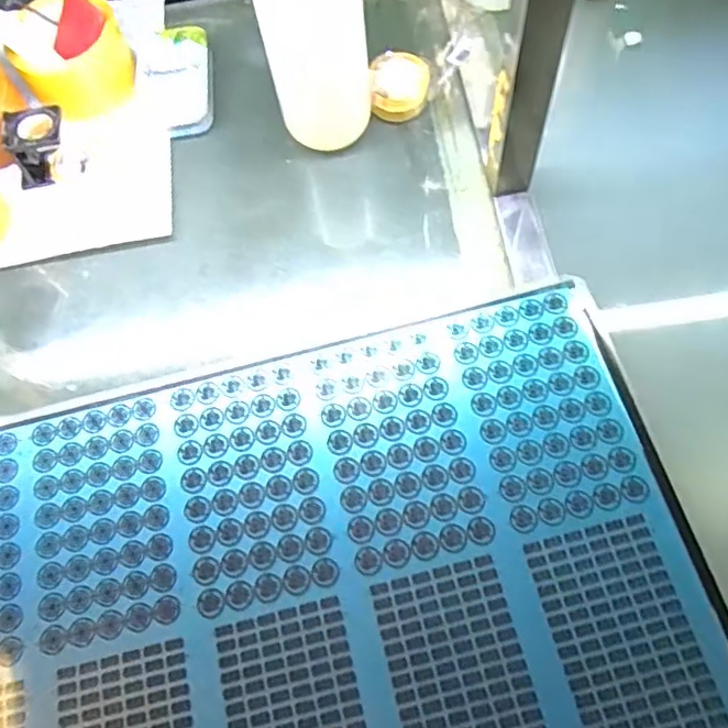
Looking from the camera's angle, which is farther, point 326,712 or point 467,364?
point 467,364

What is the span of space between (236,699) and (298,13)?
450 millimetres

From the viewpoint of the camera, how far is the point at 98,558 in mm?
420

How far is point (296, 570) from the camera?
15.98 inches

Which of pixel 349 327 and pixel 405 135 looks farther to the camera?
pixel 405 135

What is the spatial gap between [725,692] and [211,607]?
30.1 centimetres

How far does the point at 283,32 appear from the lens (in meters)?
0.462

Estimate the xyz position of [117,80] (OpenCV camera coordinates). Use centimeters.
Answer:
(-21.5, -24.6, 55.9)

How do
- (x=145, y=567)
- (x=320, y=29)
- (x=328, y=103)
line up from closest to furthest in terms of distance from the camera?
(x=145, y=567)
(x=320, y=29)
(x=328, y=103)

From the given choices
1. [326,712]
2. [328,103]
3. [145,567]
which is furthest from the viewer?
[328,103]

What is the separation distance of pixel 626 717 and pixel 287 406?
277 mm

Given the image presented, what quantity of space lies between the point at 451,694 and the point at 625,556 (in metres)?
0.133

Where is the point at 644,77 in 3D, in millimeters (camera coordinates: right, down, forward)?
(265, -270, 607)

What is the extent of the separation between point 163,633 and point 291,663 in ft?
0.273

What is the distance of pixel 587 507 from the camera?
40.9 cm

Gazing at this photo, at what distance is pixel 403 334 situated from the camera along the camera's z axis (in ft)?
1.531

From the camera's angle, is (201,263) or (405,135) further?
(405,135)

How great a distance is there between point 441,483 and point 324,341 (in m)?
0.134

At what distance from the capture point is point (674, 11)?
0.604 meters

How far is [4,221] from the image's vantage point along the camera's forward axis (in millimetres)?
538

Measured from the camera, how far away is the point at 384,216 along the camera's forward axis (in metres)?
0.521

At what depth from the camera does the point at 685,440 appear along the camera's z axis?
569 millimetres

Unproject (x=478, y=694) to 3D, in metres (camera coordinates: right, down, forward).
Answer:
(0.066, 0.191, 0.371)
